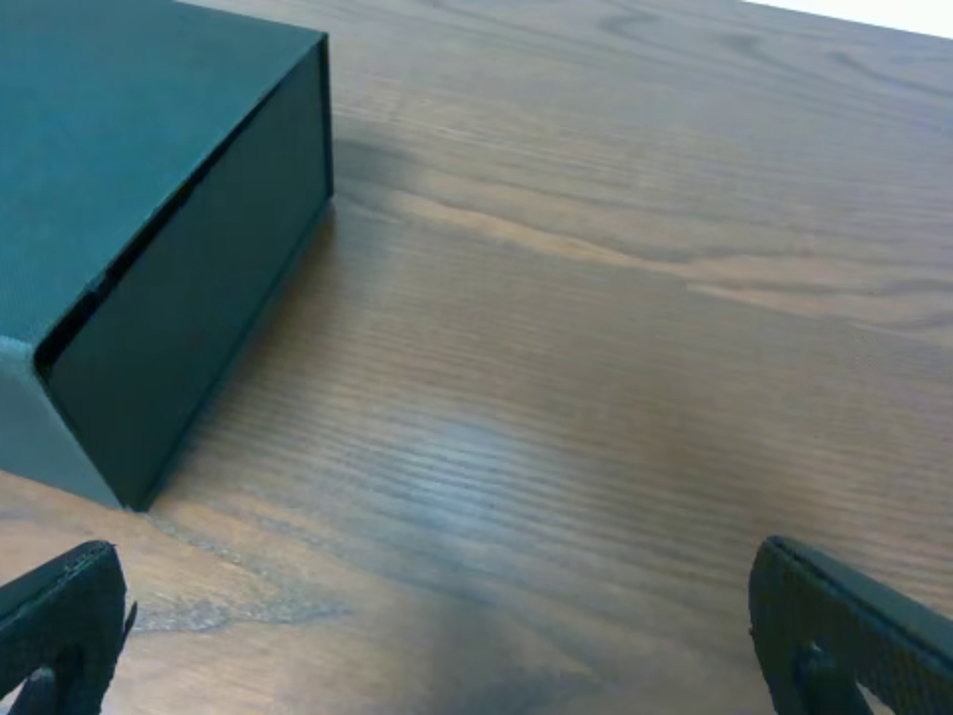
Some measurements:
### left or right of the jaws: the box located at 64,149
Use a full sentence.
From the hand's current position, the box located at 64,149 is to the left.

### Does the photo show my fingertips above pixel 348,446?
No.

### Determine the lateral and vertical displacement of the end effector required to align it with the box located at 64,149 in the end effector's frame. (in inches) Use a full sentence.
To line the gripper up with the box located at 64,149 in its own frame, it should move 4.3 inches to the left and 1.9 inches up.

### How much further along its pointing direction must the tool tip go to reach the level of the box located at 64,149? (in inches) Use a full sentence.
Along where the gripper points, the separation between its tips and the box located at 64,149 is 4.9 inches.

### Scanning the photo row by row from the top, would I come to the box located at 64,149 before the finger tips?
Yes.

